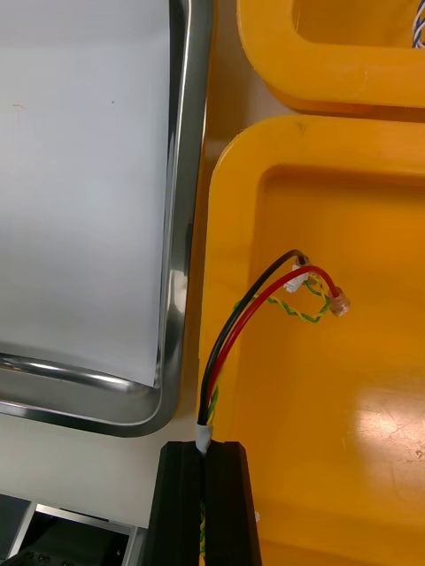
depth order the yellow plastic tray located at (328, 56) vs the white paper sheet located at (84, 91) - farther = The white paper sheet
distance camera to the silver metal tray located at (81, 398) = 0.225 meters
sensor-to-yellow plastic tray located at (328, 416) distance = 0.220 meters
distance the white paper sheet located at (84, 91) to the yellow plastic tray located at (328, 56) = 0.128 meters
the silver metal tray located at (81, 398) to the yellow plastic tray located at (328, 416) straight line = 0.159 meters
